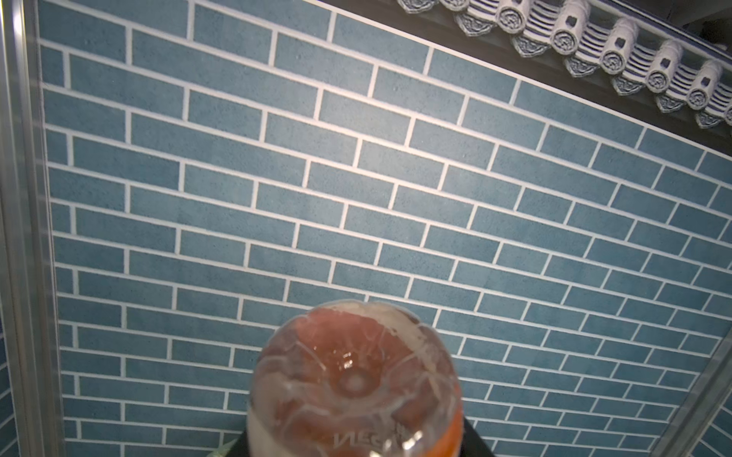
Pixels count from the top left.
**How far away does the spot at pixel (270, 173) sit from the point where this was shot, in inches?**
I'd estimate 13.5 in.

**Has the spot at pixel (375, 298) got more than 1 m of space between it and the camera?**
No.

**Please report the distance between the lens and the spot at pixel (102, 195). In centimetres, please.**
It's 33.1 cm away.

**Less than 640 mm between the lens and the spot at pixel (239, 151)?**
Yes.

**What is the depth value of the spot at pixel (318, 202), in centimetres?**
The depth is 35.9 cm.

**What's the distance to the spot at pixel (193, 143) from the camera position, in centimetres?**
Somewhere near 32.4 cm.

